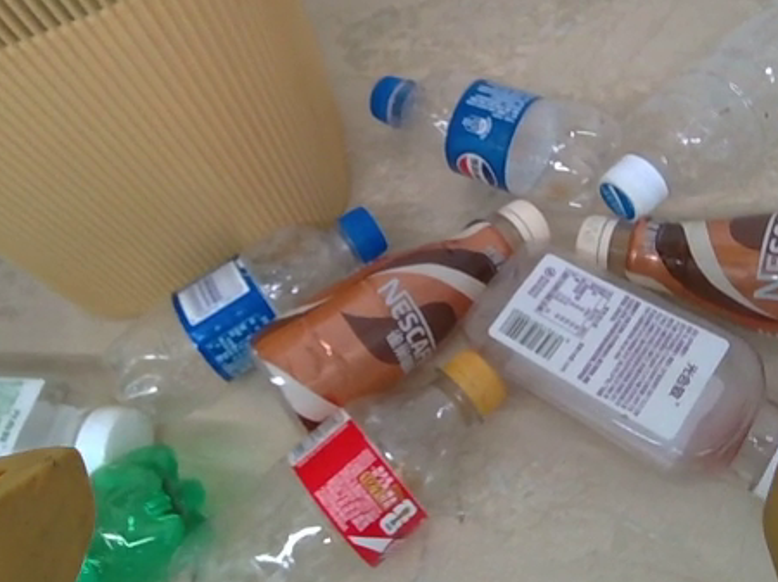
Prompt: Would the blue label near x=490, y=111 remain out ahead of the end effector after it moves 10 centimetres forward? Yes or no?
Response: Yes

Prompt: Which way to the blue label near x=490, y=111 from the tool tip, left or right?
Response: Right

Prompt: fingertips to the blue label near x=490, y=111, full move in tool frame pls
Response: Right by 3.2 centimetres, down by 3.4 centimetres, forward by 29.7 centimetres

